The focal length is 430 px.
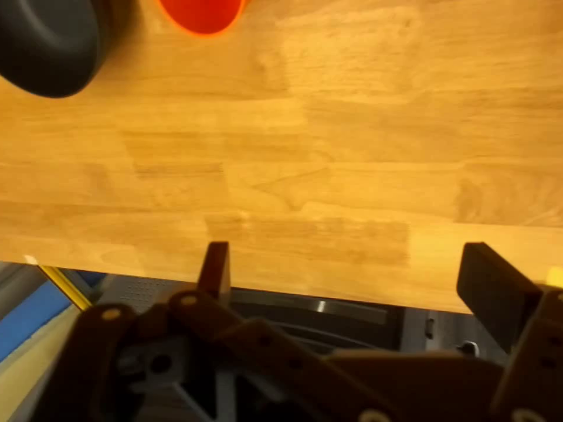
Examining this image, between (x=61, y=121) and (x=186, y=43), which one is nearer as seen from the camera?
(x=186, y=43)

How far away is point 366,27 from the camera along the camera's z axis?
38.9 cm

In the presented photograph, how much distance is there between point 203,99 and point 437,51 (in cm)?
24.4

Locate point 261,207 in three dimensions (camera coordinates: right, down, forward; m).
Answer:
(-0.026, -0.005, 0.554)

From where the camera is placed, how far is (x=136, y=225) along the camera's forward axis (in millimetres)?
648

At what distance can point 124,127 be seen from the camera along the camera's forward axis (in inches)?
21.11

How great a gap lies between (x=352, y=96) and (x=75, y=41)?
309 millimetres

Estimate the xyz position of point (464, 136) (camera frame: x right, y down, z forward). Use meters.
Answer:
(0.177, -0.073, 0.425)

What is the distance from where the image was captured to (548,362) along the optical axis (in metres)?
0.087

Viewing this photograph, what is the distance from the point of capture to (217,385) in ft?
0.318

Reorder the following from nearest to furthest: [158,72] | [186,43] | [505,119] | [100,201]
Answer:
1. [505,119]
2. [186,43]
3. [158,72]
4. [100,201]

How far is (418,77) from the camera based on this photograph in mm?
403

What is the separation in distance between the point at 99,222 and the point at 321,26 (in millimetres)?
461

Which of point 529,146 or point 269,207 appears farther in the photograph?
point 269,207

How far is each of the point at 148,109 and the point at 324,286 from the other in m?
0.333

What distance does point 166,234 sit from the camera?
64.2 cm

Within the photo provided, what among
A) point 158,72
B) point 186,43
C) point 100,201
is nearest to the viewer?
point 186,43

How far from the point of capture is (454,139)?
0.430 meters

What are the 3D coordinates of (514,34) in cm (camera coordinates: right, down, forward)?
(19.1, -14.5, 36.2)

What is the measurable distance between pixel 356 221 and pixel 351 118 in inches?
5.36

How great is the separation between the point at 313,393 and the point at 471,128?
0.402 m

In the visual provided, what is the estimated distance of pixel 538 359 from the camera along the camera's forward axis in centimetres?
8.7
